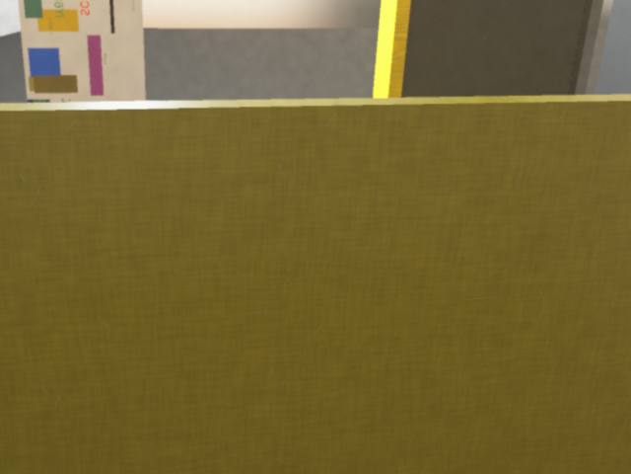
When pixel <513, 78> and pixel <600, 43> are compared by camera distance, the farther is pixel <600, 43>.
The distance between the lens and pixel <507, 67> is 1.32 m.
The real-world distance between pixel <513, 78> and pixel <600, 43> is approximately 5.13 m.
